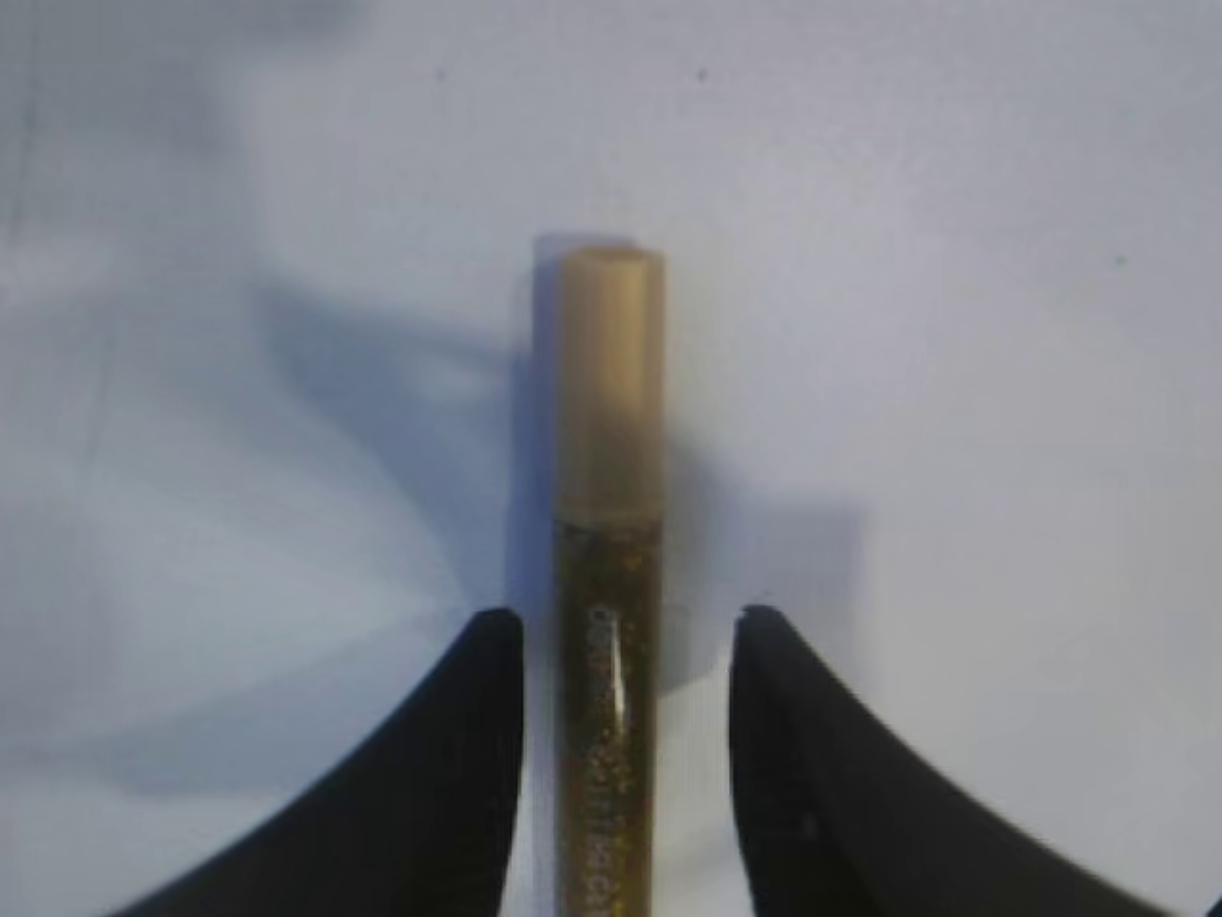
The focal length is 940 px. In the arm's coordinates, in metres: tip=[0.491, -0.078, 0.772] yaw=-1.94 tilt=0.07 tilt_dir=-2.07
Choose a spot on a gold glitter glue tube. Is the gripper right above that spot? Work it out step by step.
Gold glitter glue tube: pixel (606, 574)
Where the gripper would land: (629, 673)
Offset right in the picture ~ -0.003 m
Offset up in the picture ~ 0.017 m
Picture right, in the arm's axes = (cos(yaw), sin(yaw)) = (cos(-1.94), sin(-1.94)) = (-0.361, -0.933)
Picture up, in the arm's axes = (-sin(yaw), cos(yaw)) = (0.933, -0.361)
Move = offset right * picture right + offset up * picture up = -0.003 * (-0.361, -0.933) + 0.017 * (0.933, -0.361) = (0.017, -0.003) m
Goal = tip + move = (0.491, -0.078) + (0.017, -0.003) = (0.508, -0.081) m
Length of the move = sqrt(0.017**2 + (-0.003)**2) = 0.017 m
Lined up (within 0.02 m)? 0.017 < 0.02, so yes
